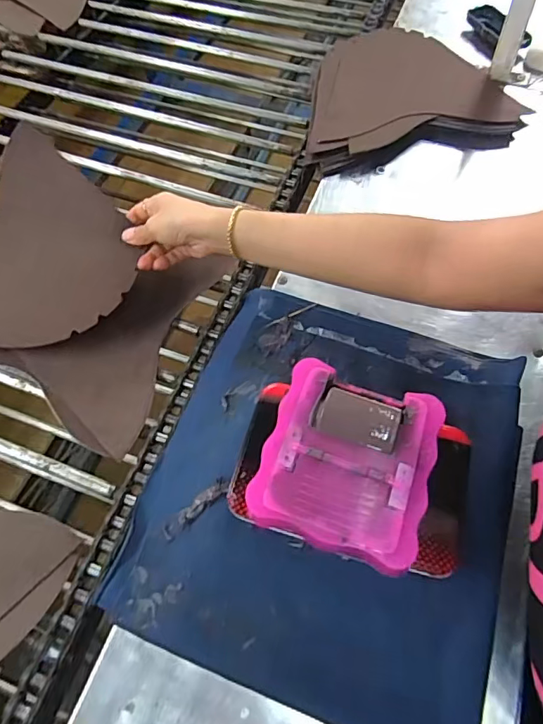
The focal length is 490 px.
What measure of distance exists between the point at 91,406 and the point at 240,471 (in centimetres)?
21.4

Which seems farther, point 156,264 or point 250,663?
point 156,264

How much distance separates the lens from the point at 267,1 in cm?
77.9

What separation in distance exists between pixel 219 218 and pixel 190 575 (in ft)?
1.008

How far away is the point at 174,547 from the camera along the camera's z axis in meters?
0.443

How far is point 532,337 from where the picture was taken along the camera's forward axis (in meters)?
0.471

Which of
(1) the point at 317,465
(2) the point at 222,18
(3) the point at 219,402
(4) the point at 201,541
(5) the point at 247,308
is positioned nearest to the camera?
(1) the point at 317,465

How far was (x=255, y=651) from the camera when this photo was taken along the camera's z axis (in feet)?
1.340

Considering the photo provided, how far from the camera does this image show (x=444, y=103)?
58.1 cm

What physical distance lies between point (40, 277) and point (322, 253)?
1.045ft

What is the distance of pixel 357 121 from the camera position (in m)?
0.587

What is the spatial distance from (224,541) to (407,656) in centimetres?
15.9

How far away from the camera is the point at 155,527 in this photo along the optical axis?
45.3 centimetres

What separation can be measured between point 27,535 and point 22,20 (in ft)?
2.709

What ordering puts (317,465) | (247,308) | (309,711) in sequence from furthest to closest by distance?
1. (247,308)
2. (309,711)
3. (317,465)

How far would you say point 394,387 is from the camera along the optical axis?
18.44 inches

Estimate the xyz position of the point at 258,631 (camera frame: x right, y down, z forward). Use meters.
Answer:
(-0.005, 0.192, 0.412)

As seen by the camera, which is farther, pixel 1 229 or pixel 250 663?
pixel 1 229

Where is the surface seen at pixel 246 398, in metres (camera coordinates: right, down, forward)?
(-0.020, 0.028, 0.481)

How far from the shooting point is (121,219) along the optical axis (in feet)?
1.784

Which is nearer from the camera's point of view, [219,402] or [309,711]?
[309,711]

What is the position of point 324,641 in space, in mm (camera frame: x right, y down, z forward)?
(43, 199, 406)

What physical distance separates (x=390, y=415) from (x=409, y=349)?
0.168m
